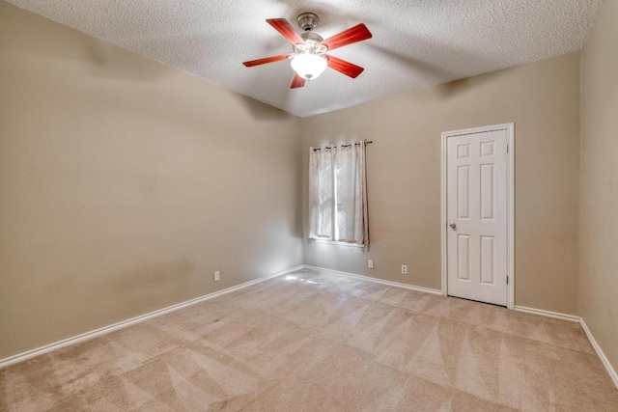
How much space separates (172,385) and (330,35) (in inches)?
119

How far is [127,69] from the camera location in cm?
272

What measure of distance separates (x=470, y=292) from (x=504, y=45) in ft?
8.77

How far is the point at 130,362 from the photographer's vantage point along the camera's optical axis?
6.93 ft

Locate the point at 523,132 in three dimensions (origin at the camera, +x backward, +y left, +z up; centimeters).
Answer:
(-296, -232, 79)

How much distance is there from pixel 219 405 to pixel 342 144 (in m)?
3.62

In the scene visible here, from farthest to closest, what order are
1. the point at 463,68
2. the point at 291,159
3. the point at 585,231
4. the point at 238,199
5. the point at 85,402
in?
the point at 291,159, the point at 238,199, the point at 463,68, the point at 585,231, the point at 85,402

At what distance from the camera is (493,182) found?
3.14 m

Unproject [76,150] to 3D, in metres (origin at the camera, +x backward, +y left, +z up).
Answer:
(-2.42, 2.05, 0.49)

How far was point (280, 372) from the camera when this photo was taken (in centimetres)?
198

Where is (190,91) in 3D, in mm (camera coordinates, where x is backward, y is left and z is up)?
(-3250, 1401, 1361)

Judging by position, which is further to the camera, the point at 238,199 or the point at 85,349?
the point at 238,199

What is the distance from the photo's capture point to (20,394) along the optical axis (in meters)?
1.77

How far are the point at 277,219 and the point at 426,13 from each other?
10.4ft

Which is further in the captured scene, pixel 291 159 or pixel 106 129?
pixel 291 159

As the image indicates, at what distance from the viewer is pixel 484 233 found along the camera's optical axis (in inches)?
127

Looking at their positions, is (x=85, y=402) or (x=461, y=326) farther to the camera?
(x=461, y=326)

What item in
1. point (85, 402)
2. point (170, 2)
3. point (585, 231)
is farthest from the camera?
point (585, 231)

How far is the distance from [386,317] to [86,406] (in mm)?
2478

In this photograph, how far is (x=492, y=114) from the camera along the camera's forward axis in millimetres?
3139

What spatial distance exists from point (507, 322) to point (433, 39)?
283 cm

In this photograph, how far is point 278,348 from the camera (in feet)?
7.55

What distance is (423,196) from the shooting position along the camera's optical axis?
12.0 ft
